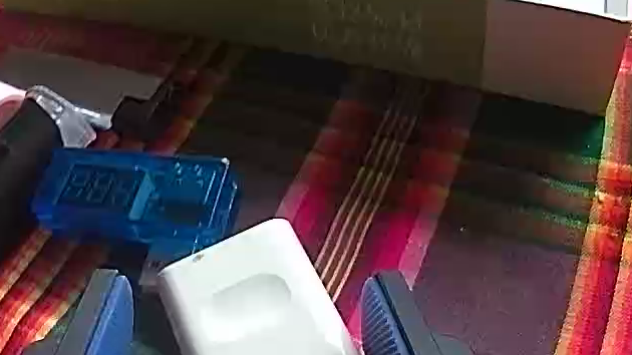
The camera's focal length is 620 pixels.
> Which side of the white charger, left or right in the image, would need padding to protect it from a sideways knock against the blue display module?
Left.
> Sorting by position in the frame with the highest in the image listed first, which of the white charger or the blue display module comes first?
The blue display module.
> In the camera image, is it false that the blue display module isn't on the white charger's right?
No.
